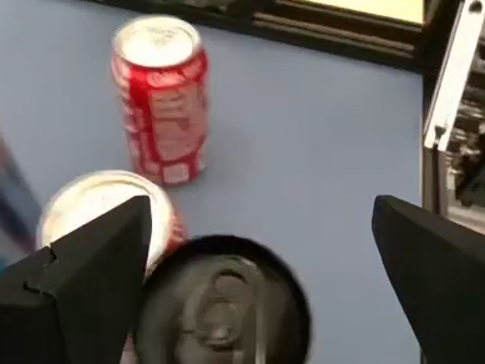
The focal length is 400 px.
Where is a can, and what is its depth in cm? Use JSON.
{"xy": [160, 62], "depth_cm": 24.1}
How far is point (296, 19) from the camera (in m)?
0.47
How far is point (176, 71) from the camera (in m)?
0.25
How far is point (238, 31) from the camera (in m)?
0.48
